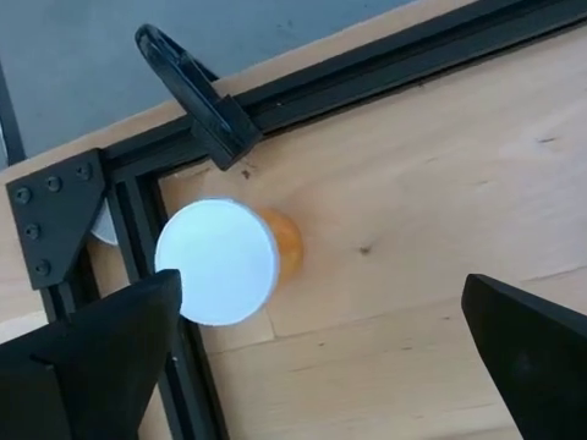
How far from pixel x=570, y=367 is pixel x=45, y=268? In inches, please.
8.9in.

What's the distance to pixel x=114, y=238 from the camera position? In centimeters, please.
20.3cm.

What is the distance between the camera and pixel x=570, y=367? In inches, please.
2.8in.

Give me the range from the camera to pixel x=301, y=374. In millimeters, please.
203mm.

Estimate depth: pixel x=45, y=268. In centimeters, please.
20.6cm.

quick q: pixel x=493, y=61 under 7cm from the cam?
No.

